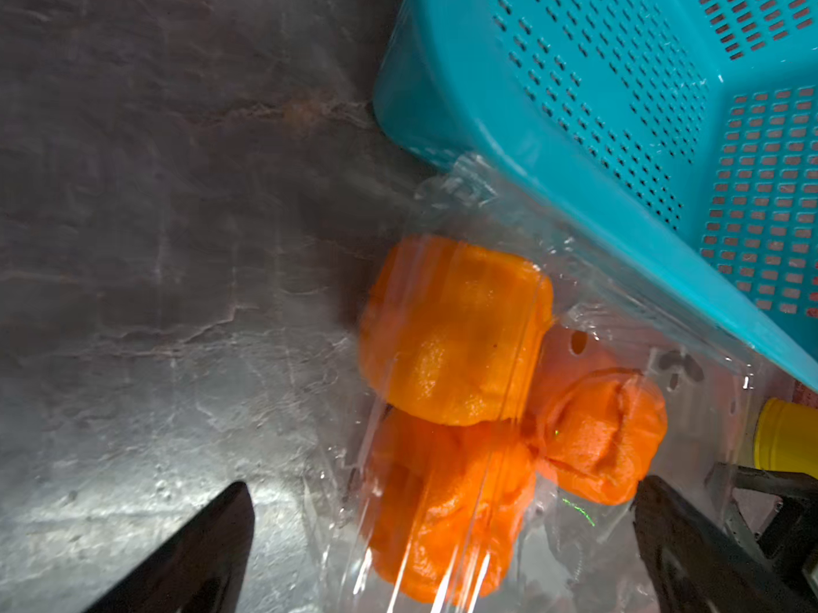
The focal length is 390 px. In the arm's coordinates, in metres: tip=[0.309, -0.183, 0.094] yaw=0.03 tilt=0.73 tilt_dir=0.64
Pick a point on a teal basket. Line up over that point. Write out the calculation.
Teal basket: pixel (671, 75)
Where the gripper would land: (326, 393)
Offset right in the image ≈ 0.257 m
Offset up in the image ≈ 0.174 m
Image right, in the arm's axes = (cos(yaw), sin(yaw)) = (cos(0.03), sin(0.03)) = (1.000, 0.030)
Image up, in the arm's axes = (-sin(yaw), cos(yaw)) = (-0.030, 1.000)
Move = offset right × image right + offset up × image up = 0.257 × (1.000, 0.030) + 0.174 × (-0.030, 1.000) = (0.252, 0.182) m
Goal = tip + move = (0.309, -0.183) + (0.252, 0.182) = (0.561, -0.001) m
Distance to move = √(0.252² + 0.182²) = 0.311 m
Already lined up (within 0.02 m)? 0.311 ≥ 0.02, so no
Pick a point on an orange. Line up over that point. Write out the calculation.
Orange: pixel (447, 478)
Where the gripper would land: (326, 393)
Offset right in the image ≈ 0.020 m
Offset up in the image ≈ -0.015 m
Image right, in the arm's axes = (cos(yaw), sin(yaw)) = (cos(0.03), sin(0.03)) = (1.000, 0.030)
Image up, in the arm's axes = (-sin(yaw), cos(yaw)) = (-0.030, 1.000)
Move = offset right × image right + offset up × image up = 0.020 × (1.000, 0.030) + (-0.015) × (-0.030, 1.000) = (0.020, -0.014) m
Goal = tip + move = (0.309, -0.183) + (0.020, -0.014) = (0.329, -0.197) m
Distance to move = √(0.020² + (-0.014)²) = 0.024 m
Already lined up (within 0.02 m)? 0.024 ≥ 0.02, so no
